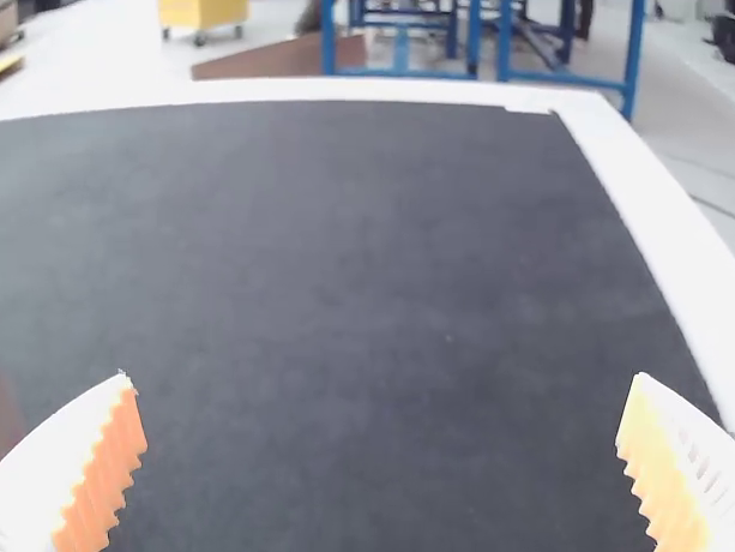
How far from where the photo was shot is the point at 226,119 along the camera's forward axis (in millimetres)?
866

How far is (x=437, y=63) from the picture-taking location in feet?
14.013

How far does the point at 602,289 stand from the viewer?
51.4 centimetres

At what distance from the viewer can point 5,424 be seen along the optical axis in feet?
1.085

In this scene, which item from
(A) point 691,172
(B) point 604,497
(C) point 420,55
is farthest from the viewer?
(C) point 420,55

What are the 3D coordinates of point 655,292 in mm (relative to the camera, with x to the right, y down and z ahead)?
(244, 12, 514)

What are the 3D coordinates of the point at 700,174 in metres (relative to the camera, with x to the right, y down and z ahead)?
(1.794, -0.560, 3.108)

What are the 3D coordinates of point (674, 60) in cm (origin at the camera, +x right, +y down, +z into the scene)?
(303.5, -216.5, 555.8)

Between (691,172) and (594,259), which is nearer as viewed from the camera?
(594,259)

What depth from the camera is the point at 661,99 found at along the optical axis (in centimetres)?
428.2

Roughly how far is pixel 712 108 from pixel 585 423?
482.0 centimetres

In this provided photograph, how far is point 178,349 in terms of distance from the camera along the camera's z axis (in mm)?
443

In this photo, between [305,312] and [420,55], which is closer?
[305,312]

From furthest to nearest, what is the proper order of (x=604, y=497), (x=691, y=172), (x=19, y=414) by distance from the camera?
(x=691, y=172), (x=19, y=414), (x=604, y=497)

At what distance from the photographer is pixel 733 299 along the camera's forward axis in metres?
0.512

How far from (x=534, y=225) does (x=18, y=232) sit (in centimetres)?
51.9

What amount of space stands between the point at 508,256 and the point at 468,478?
0.253 meters

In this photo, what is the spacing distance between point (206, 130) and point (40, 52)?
627.2cm

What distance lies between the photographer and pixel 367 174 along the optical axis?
0.697 meters

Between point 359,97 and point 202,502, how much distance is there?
0.733 metres

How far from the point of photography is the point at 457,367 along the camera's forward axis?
43.3cm

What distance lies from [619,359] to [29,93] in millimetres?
5086

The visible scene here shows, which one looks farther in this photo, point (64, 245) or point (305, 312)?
point (64, 245)
